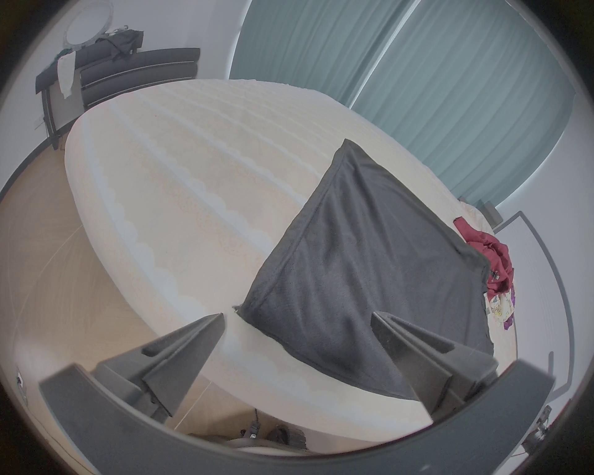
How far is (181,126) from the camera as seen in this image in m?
0.19

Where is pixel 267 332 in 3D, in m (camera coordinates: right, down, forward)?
(-0.020, 0.066, 0.100)

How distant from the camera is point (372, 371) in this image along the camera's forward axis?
0.343ft

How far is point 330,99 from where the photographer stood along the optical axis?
0.95 meters

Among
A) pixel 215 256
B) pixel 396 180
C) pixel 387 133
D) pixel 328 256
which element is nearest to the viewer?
pixel 215 256

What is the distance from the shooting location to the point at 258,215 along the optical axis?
15.3cm

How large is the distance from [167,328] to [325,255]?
14.0 centimetres

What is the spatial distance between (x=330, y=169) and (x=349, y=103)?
1.57 metres

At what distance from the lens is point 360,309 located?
5.16 inches

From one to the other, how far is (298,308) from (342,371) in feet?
0.21

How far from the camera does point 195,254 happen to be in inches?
4.39

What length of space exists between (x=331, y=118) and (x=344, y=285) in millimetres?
634

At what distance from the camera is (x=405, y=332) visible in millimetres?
60

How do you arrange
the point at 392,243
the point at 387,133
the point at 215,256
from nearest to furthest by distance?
1. the point at 215,256
2. the point at 392,243
3. the point at 387,133

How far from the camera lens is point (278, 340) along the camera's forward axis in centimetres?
10.0

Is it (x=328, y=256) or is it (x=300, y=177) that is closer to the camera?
(x=328, y=256)

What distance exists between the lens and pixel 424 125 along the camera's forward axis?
39.42 inches

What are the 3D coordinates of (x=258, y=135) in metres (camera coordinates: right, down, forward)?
(-0.064, -0.173, 0.242)

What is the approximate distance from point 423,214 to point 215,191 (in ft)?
1.41

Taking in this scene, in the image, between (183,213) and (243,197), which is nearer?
(183,213)

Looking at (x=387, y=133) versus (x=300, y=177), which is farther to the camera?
(x=387, y=133)

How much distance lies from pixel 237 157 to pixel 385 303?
0.802 ft

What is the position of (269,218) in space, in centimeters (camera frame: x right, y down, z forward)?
(-2.6, -1.8, 15.6)
